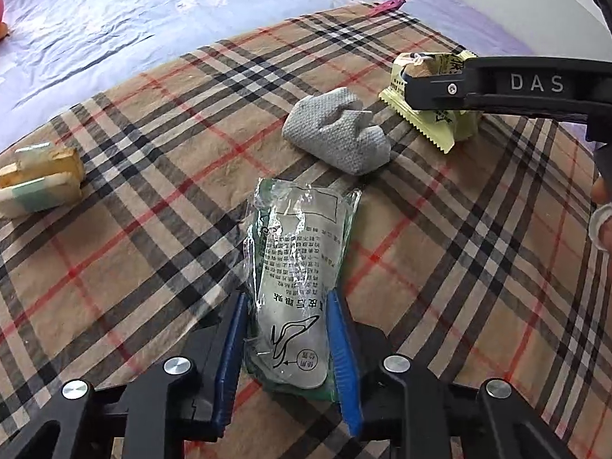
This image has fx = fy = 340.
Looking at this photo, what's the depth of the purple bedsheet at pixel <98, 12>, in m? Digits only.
0.685

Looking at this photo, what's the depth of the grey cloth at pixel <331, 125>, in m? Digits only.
0.156

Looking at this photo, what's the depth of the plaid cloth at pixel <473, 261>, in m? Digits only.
0.149

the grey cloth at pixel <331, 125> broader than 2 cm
Yes

